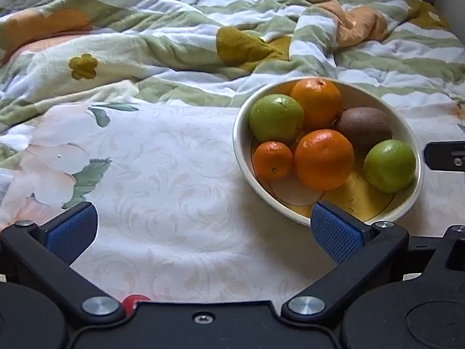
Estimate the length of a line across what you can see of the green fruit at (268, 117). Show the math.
True span ≈ 5.3 cm
Endpoints: (248, 115), (303, 121)
Span in pixels = sqrt((303 - 248)^2 + (121 - 115)^2) = 55 px
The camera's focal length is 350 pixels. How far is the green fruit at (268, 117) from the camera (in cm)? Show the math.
Distance from the camera = focal length * true span / span in pixels = 350 * 5.3 / 55 = 33.7 cm
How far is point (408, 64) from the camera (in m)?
0.764
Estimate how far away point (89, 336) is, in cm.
5.2
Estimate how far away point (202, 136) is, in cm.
36.8
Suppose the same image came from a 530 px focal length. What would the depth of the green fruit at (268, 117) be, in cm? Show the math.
Distance from the camera = focal length * true span / span in pixels = 530 * 5.3 / 55 = 51.1 cm
